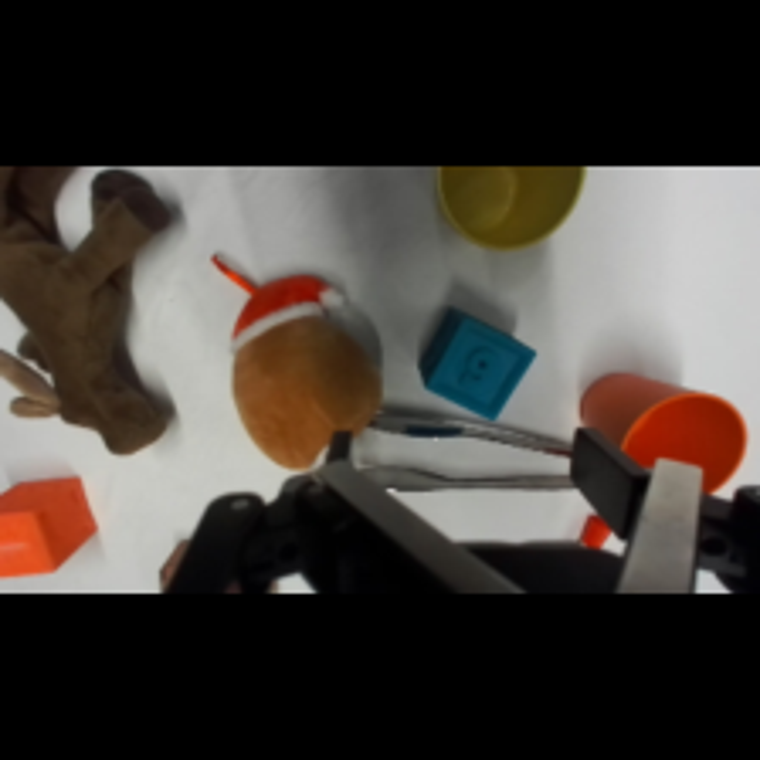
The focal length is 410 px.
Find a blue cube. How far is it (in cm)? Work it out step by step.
Pixel: (476, 361)
Edges: (452, 402), (492, 327)
Size in pixels = √((492 - 452)² + (402 - 327)²) = 85 px
Physical size ≈ 5.7 cm
Distance = focal length · physical size / size in pixels = 410 · 5.7 / 85 = 27.5 cm
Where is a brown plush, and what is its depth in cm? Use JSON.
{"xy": [86, 307], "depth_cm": 26.7}
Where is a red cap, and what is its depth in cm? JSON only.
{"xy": [283, 296], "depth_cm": 27.6}
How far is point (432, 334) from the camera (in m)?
0.317
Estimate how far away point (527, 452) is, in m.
0.343
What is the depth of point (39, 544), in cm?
31.1
